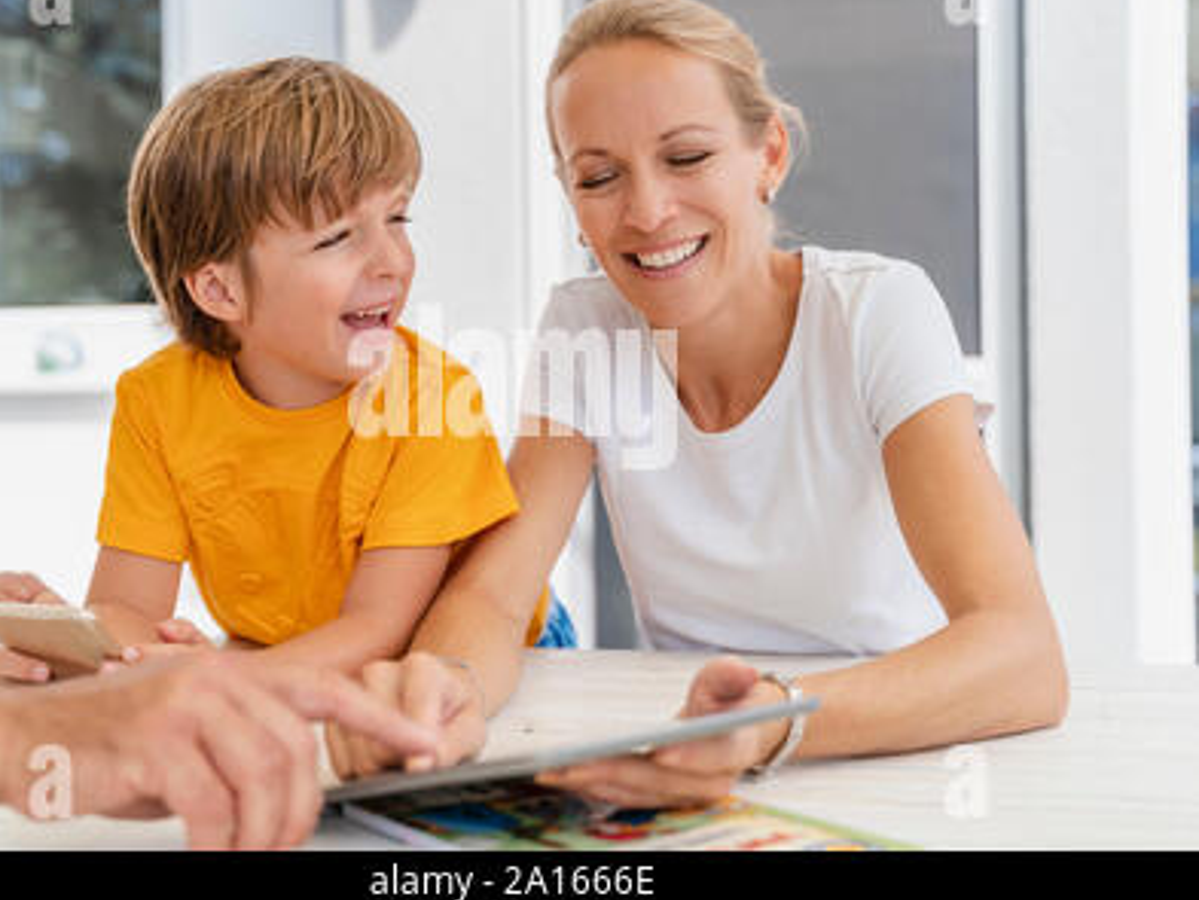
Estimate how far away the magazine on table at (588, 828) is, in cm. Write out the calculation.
Edge pixels: (335, 807), (902, 846)
Real size ~ 26.9 cm
Size in the image = sqrt((902 - 335)**2 + (846 - 807)**2) = 568 px
Focal length ~ 1360 px
Depth = focal length * real size / size in the image = 1360 * 26.9 / 568 = 64.4 cm
